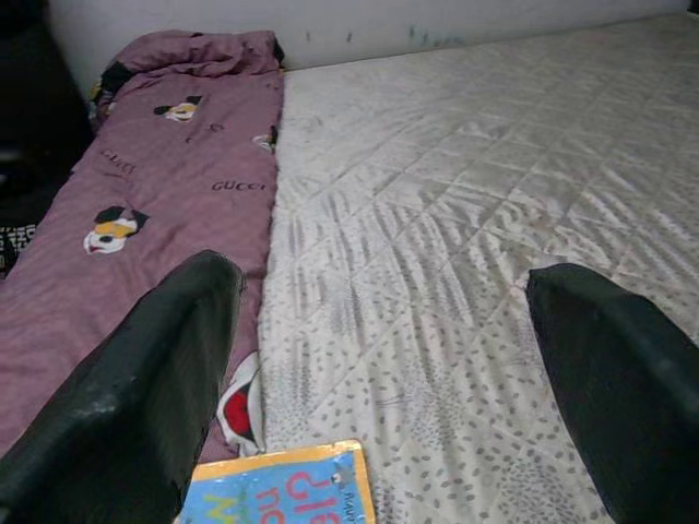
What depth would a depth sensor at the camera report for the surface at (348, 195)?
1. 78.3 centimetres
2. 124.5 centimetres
1

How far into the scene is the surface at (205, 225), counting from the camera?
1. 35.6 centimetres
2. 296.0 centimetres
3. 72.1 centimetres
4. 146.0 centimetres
3

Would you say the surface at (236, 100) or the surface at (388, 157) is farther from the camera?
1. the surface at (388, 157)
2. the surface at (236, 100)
2

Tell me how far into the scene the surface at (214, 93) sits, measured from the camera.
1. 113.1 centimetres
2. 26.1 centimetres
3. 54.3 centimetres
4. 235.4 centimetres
1

